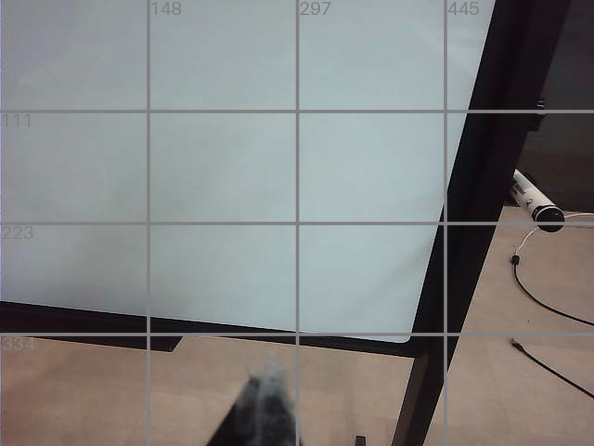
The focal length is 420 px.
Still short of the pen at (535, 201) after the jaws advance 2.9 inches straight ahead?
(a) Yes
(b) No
a
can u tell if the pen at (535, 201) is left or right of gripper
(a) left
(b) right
b
